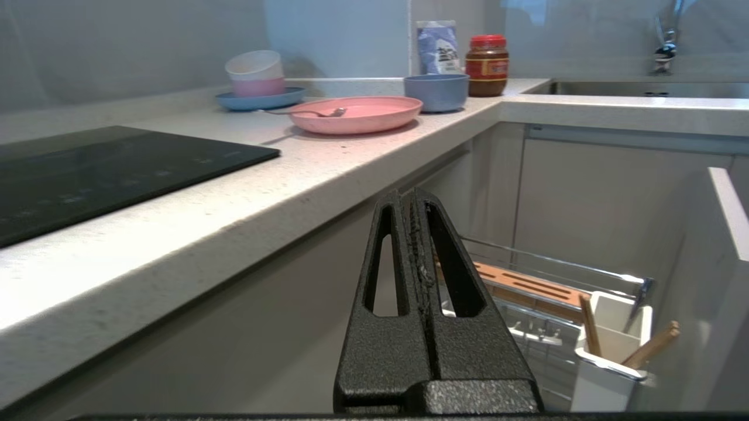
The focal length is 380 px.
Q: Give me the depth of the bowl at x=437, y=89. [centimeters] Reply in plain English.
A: Seen from the camera, the bowl at x=437, y=89 lies at a depth of 61.6 cm.
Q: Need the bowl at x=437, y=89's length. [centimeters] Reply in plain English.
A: At its longest, the bowl at x=437, y=89 measures roughly 10.8 cm.
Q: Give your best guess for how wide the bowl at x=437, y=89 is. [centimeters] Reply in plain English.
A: For the bowl at x=437, y=89, the width is 5.8 cm.
